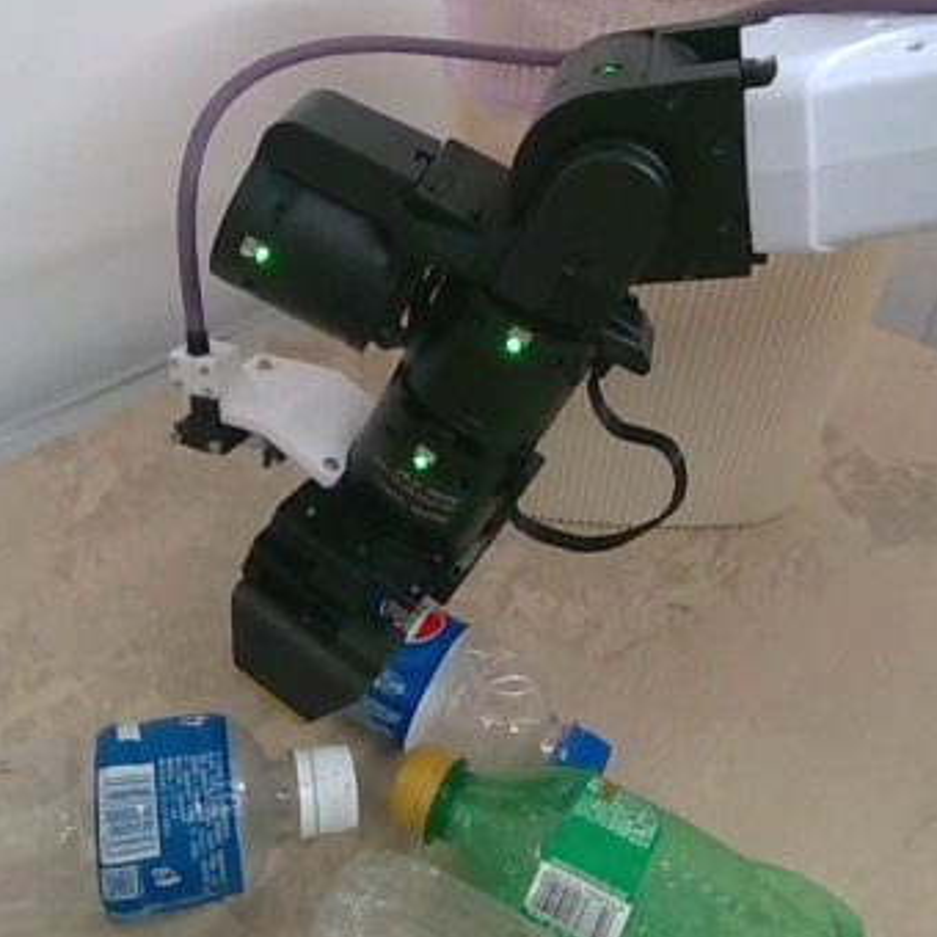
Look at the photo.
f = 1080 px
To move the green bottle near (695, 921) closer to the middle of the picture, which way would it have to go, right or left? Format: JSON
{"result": "left"}
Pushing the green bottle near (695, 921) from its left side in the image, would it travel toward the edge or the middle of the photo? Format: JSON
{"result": "the edge"}
